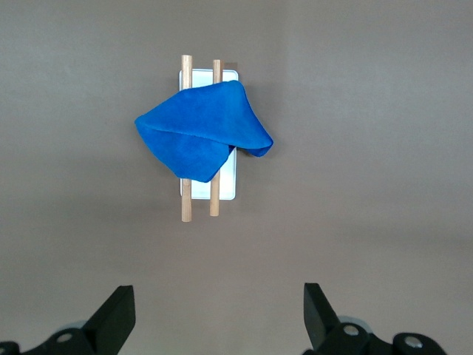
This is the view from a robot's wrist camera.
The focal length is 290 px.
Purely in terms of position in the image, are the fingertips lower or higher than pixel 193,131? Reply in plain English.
In the image, the fingertips appear lower than pixel 193,131.
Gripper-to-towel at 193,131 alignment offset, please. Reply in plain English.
Centering the claw on the towel at 193,131 means moving it 5.4 centimeters left and 11.0 centimeters up.
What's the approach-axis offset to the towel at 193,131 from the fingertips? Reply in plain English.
In the gripper's forward direction, the gap from the tips to the towel at 193,131 measures 24.6 centimeters.
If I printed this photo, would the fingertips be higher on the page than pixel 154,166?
No.
